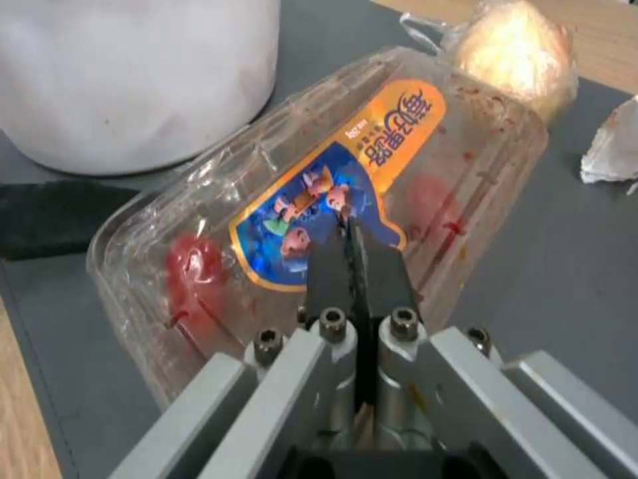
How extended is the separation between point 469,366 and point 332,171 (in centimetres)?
9.3

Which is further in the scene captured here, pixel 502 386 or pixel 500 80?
pixel 500 80

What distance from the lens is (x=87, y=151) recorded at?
18.2cm

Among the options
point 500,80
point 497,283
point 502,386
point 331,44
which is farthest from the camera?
point 331,44

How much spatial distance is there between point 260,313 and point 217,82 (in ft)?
0.376

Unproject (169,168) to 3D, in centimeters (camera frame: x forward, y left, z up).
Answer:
(19.8, 9.2, 3.2)

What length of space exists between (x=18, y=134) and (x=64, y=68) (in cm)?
6.8

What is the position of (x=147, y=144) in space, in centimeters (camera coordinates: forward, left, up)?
(18.3, 9.8, 3.9)

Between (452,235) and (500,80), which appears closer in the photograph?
(452,235)

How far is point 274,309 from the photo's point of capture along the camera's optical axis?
122mm

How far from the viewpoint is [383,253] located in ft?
0.371

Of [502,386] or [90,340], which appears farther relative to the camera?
[90,340]

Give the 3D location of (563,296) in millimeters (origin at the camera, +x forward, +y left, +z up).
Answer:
(152, -116, -21)

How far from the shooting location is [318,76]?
27.4 cm

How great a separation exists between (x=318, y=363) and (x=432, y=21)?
33.4 cm

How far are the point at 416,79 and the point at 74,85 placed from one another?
175 millimetres

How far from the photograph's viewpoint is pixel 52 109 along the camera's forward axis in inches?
6.47

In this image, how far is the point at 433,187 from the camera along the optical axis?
0.149 metres

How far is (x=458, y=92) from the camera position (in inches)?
7.15

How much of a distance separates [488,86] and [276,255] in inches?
6.05

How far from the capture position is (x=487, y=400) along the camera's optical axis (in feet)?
0.198

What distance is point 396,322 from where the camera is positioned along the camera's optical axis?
84 millimetres

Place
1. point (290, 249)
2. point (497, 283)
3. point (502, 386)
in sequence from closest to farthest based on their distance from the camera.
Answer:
point (502, 386)
point (290, 249)
point (497, 283)
